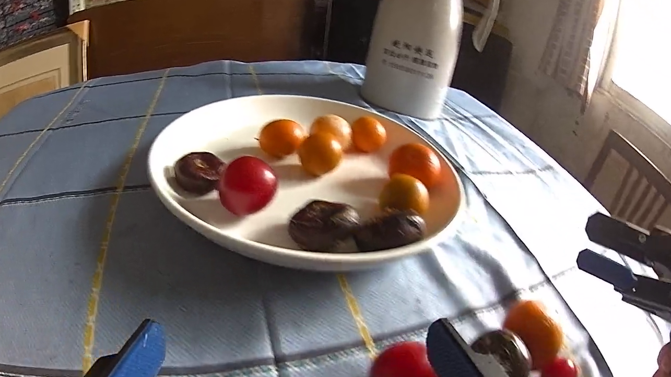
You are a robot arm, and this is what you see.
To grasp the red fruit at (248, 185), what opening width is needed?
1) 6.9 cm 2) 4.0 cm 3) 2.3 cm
2) 4.0 cm
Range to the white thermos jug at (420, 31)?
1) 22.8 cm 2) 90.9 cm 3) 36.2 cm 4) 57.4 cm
3) 36.2 cm
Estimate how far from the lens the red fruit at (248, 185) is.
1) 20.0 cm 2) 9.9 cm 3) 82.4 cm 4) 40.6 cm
1) 20.0 cm
